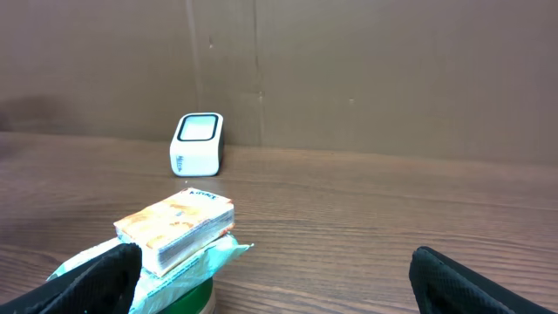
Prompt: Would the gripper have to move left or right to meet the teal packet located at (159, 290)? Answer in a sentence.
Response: Relative to the gripper, the teal packet located at (159, 290) is on the left.

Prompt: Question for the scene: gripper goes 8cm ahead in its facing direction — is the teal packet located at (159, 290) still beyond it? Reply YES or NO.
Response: NO.

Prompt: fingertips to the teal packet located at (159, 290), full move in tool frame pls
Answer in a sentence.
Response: Measured from the fingertips in the end effector's frame, the teal packet located at (159, 290) lies 7.7cm to the left, 8.5cm down and 5.8cm forward.

